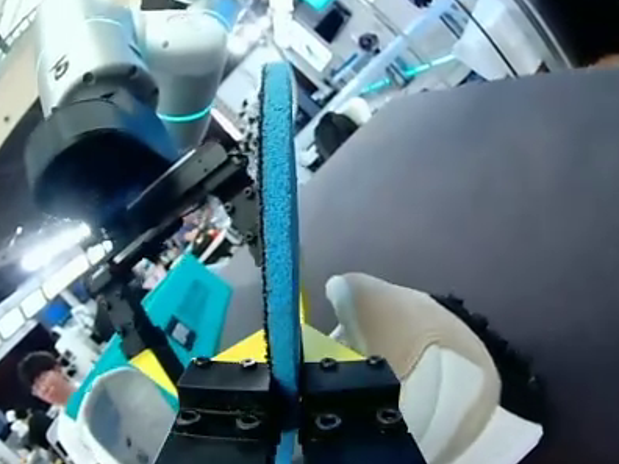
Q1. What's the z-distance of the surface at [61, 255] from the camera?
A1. 479.6 centimeters

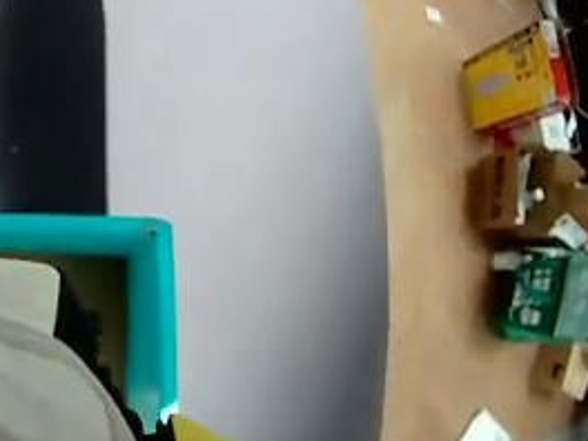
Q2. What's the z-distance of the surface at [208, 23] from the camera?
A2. 38.8 centimeters

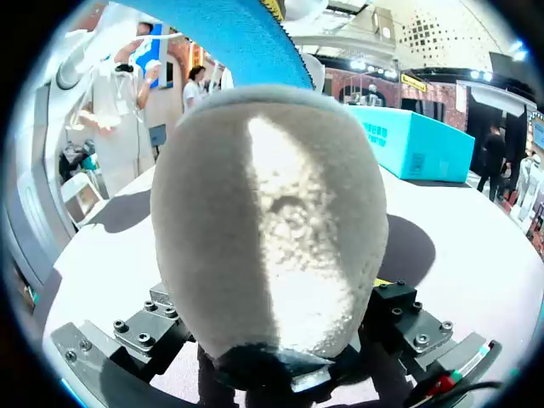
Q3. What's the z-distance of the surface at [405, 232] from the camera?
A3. 17.3 centimeters

